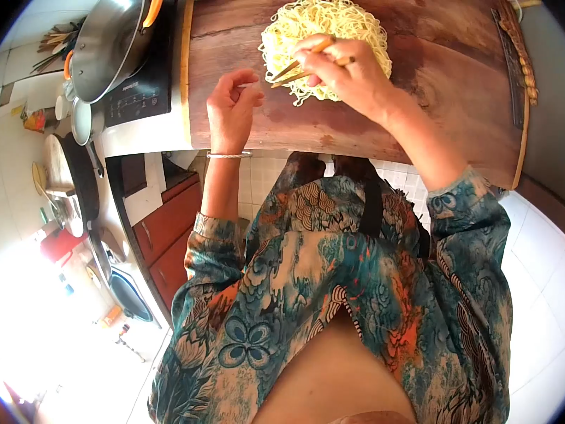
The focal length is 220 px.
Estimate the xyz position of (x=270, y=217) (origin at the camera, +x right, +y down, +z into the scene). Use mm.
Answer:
(-21, 10, 368)

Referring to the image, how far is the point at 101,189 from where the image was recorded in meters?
0.633

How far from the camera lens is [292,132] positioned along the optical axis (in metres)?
0.399

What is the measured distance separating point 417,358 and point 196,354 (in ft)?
0.626

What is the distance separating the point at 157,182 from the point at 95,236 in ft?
1.395

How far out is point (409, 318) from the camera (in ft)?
0.489

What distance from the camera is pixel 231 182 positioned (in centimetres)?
28.8

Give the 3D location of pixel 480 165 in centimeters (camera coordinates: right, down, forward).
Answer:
(42.0, -10.1, 30.8)

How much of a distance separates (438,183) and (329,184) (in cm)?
19.3

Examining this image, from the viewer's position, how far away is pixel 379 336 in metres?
0.142

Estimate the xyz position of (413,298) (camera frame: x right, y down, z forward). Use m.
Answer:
(0.123, 0.082, 0.165)

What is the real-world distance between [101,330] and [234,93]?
1549 mm

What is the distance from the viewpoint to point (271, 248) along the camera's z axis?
252 millimetres

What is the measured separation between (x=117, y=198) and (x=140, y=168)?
0.600 feet

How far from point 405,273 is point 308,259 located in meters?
0.107

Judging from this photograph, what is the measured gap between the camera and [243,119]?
9.91 inches

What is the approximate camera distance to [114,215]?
68.0 cm

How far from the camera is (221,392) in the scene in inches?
4.83
